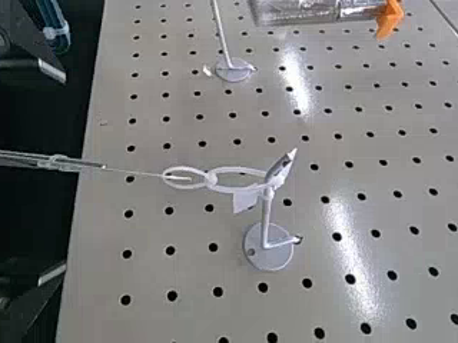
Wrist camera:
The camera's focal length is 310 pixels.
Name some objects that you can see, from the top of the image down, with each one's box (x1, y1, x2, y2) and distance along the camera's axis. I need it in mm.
- orange plastic clip: [376, 0, 405, 39], 210 mm
- white metal hook stand: [210, 0, 255, 83], 301 mm
- white metal hook stand: [243, 150, 302, 272], 206 mm
- white plastic loop: [162, 166, 271, 213], 150 mm

